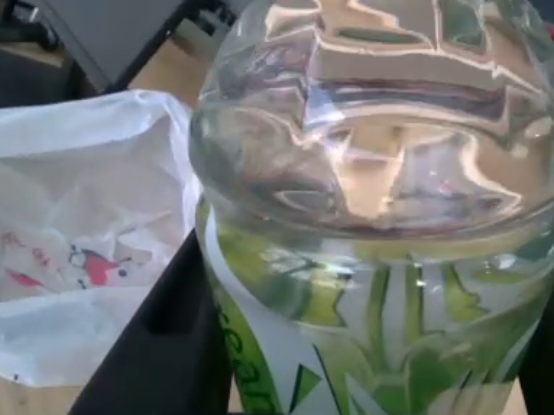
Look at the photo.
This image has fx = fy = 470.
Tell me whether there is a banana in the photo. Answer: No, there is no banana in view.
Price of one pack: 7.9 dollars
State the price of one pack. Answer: 7.9 dollars
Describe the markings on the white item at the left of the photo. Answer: It has a red and pink printed design with some dark details.
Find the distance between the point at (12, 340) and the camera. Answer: 0.267 m
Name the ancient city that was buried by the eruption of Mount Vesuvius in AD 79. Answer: Pompeii
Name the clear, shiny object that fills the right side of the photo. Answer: A plastic bottle
